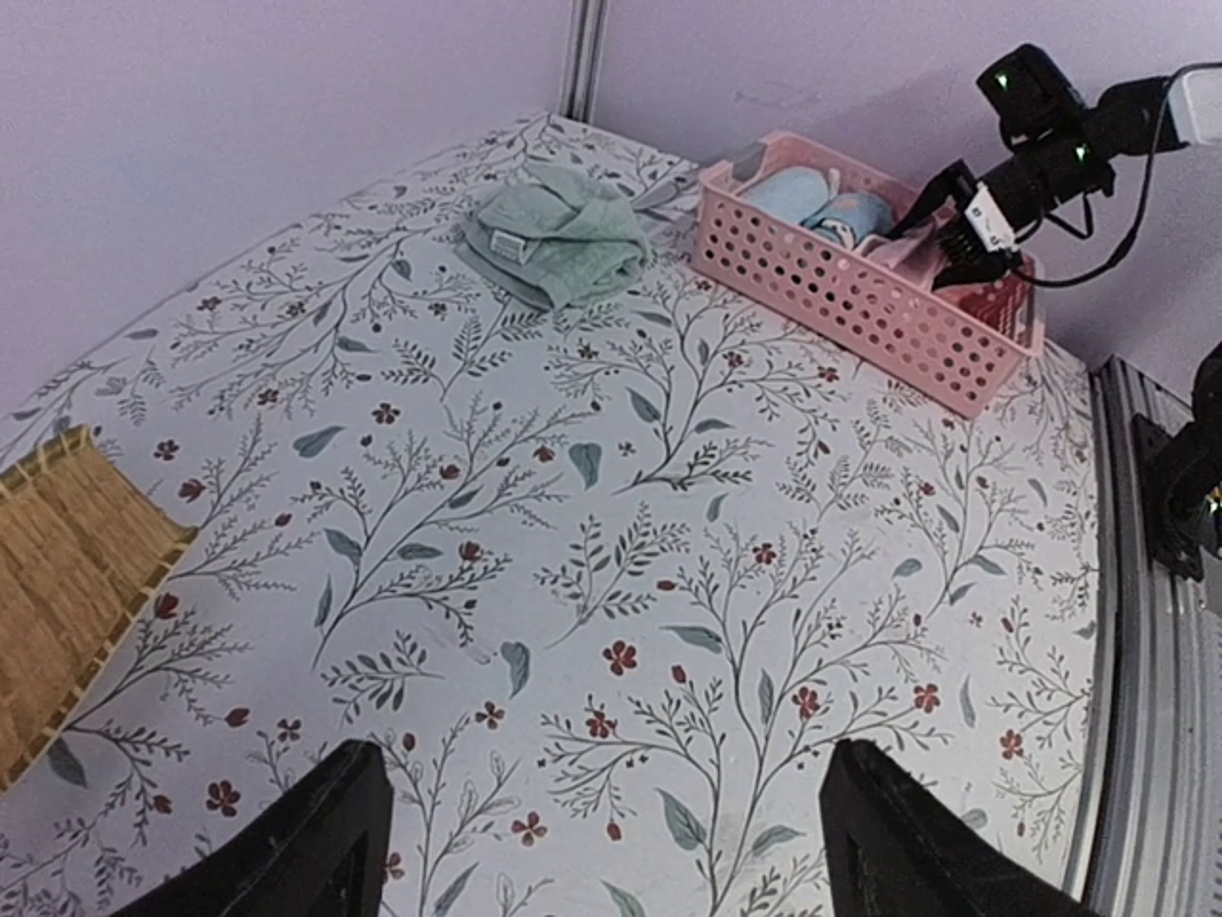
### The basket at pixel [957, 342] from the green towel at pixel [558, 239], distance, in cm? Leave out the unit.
30.3

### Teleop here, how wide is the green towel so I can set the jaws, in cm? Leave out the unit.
12.9

